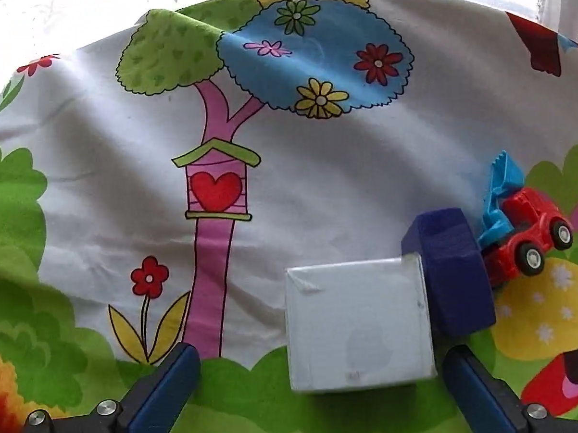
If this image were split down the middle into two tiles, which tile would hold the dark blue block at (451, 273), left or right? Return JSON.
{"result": "right"}

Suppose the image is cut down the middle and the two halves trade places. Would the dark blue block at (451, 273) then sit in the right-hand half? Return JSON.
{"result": "no"}

